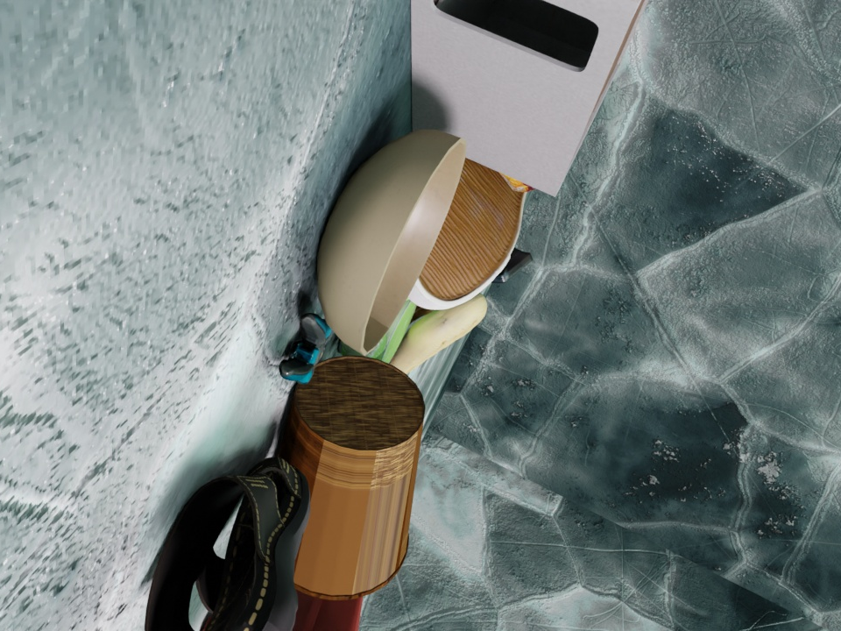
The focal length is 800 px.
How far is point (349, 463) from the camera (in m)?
0.593
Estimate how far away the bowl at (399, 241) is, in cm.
52.1
